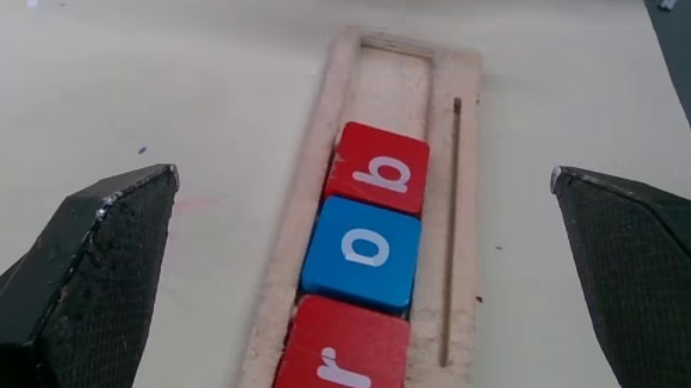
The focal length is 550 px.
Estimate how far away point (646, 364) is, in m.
0.074
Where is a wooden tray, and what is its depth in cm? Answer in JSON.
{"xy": [386, 81], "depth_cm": 22.4}
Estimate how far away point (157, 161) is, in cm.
18.9
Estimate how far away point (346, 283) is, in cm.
15.7
